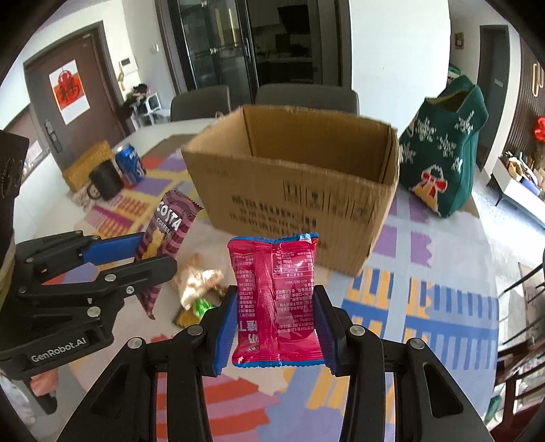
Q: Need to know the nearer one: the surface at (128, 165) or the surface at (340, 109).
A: The surface at (128, 165), I think.
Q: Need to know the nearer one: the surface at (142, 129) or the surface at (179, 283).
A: The surface at (179, 283), I think.
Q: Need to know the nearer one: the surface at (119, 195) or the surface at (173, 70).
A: The surface at (119, 195), I think.
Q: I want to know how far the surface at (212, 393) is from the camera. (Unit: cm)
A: That's 17.9 cm.
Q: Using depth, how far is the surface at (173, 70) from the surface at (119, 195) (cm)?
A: They're about 168.8 cm apart.
